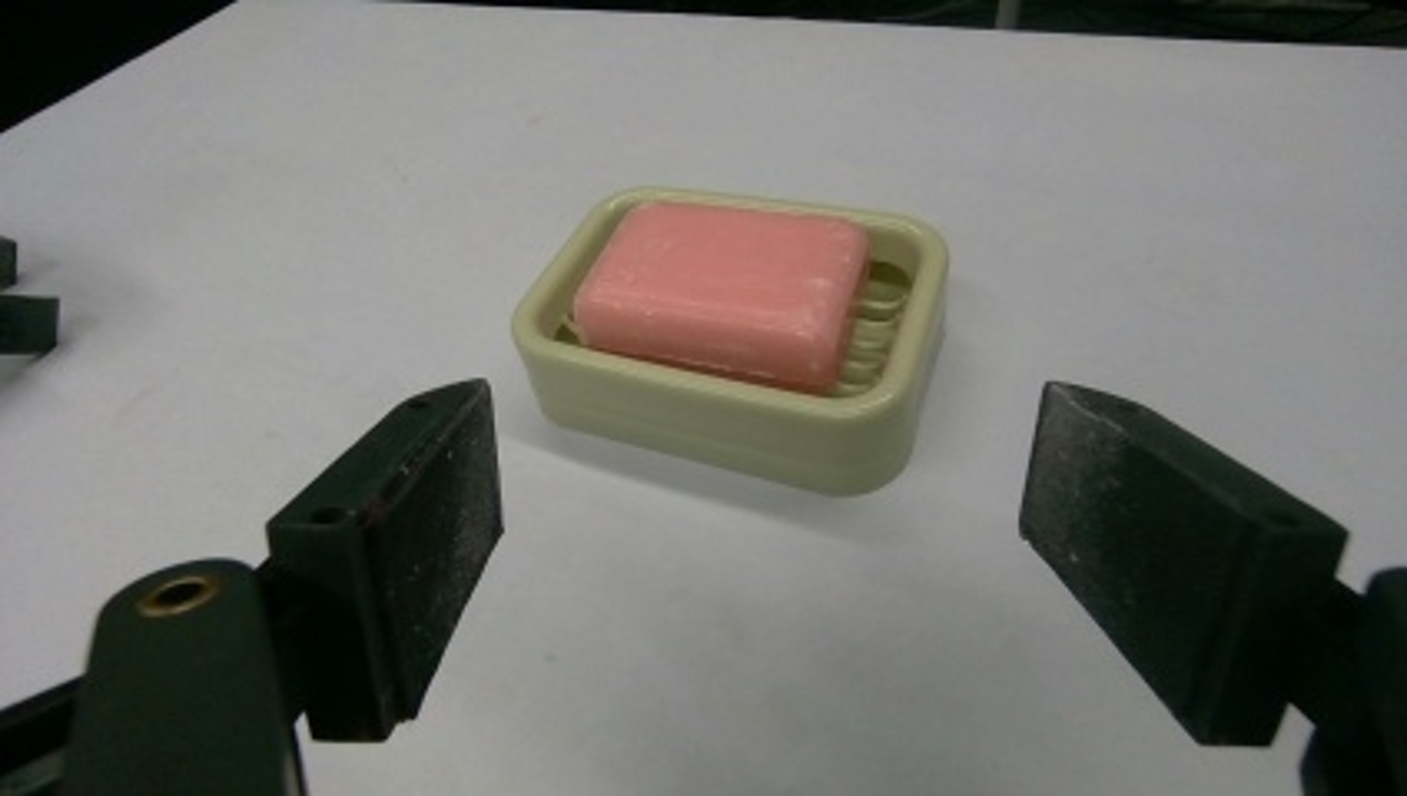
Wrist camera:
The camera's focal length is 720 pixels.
[request] Estimate the physical length of the pink rectangular soap bar located at 721,286 from the picture. Reply in plain English.
[reply] Probably 7.4 centimeters.
[request] Please compute the straight-line distance between the soap dish located at 827,442 and the pink rectangular soap bar located at 721,286. Reply in plain English.
[reply] Around 5.1 centimeters, point to point.
[request] In this picture, how far from the camera is the pink rectangular soap bar located at 721,286? Reply in plain English.
[reply] Its depth is about 19.8 centimeters.
[request] Can you tell how far the soap dish located at 827,442 is from the camera? Reply in plain English.
[reply] Close to 18.8 centimeters.
